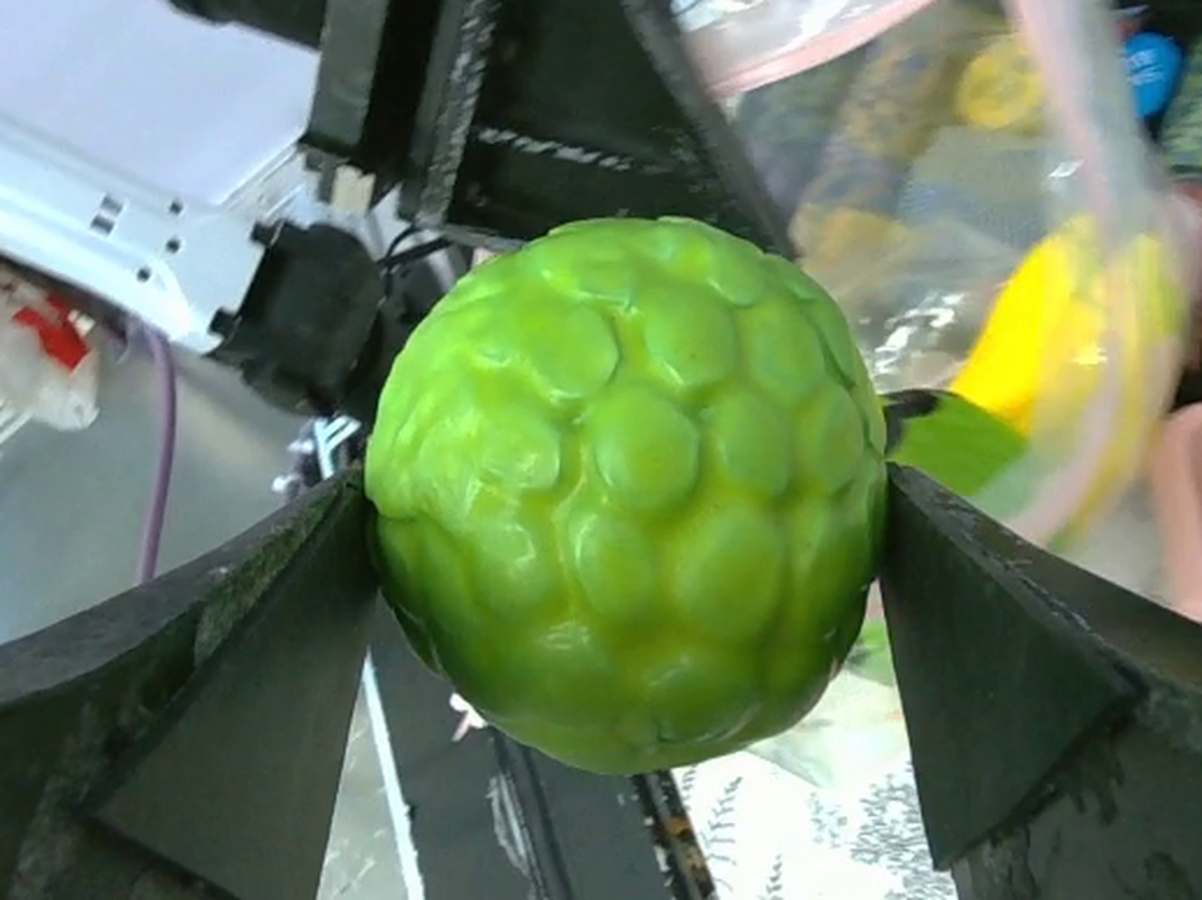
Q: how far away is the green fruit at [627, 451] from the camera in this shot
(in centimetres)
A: 10.8 centimetres
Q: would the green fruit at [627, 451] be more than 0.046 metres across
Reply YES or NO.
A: YES
